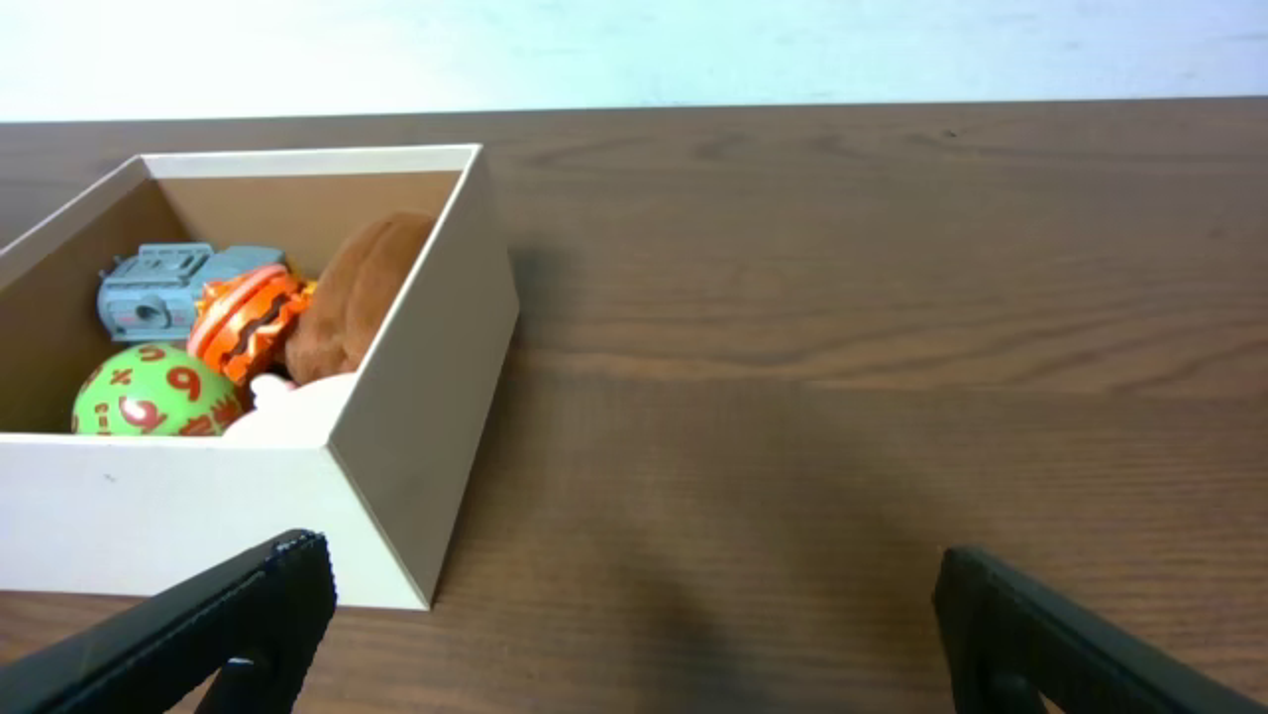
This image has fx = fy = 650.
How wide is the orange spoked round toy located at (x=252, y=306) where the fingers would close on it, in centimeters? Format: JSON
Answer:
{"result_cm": 4.0}
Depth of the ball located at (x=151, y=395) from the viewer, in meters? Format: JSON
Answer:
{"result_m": 0.265}
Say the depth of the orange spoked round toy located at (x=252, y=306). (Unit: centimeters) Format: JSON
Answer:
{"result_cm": 27.0}
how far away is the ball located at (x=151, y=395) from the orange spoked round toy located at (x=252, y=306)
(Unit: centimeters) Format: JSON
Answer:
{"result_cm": 5.5}
